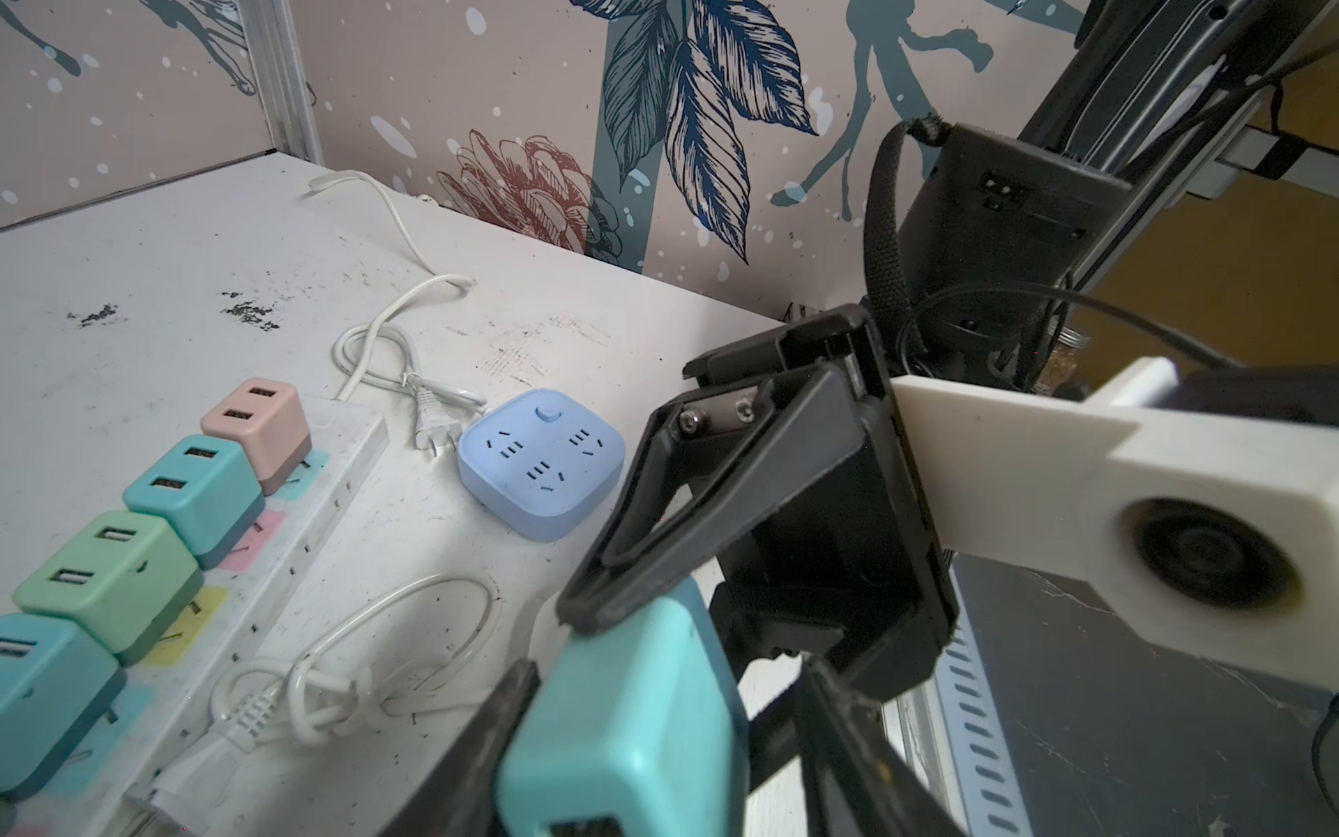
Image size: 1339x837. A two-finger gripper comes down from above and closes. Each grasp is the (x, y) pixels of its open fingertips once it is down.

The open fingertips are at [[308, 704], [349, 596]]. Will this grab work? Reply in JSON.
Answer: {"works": false, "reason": "finger_hits_object"}

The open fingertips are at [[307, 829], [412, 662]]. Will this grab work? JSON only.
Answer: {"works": false, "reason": "misses"}

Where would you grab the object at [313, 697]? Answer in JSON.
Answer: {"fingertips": [[288, 767], [339, 659]]}

